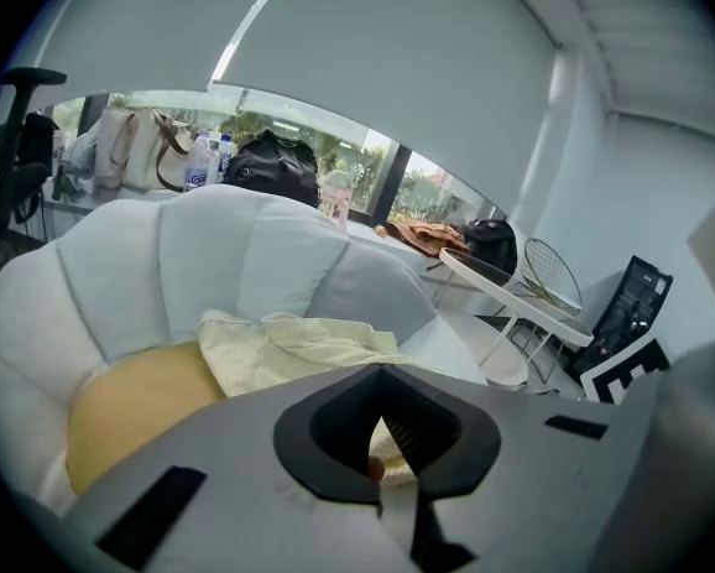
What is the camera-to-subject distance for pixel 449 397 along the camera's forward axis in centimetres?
6.7

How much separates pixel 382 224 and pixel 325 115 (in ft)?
2.03

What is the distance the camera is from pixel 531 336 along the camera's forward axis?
1269mm

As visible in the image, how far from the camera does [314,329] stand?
11.60 inches

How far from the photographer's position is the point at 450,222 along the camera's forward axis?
3.991ft

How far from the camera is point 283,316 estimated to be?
0.31 m

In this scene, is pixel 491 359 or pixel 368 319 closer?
pixel 368 319

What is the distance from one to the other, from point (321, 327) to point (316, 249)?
0.608 feet

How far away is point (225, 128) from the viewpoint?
0.68 metres

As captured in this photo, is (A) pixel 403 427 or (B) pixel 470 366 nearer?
(A) pixel 403 427

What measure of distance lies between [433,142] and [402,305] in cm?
78.8

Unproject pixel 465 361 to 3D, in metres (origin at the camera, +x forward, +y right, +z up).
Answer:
(0.277, 0.182, -0.132)

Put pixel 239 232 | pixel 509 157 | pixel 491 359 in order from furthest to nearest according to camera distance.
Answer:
pixel 509 157
pixel 491 359
pixel 239 232

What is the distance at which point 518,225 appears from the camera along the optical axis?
37.08 inches

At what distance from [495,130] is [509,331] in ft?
3.56

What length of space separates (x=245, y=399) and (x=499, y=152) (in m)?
1.34

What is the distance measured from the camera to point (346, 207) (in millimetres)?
601

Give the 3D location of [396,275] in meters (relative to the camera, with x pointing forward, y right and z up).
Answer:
(0.376, 0.080, 0.023)

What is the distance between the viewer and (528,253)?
88.2 cm

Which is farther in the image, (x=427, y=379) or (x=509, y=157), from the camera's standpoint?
(x=509, y=157)

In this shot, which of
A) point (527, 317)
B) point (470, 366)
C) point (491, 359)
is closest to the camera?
point (470, 366)

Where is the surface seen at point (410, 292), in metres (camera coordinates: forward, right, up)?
(0.361, 0.104, -0.013)

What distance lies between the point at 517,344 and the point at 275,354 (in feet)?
5.22
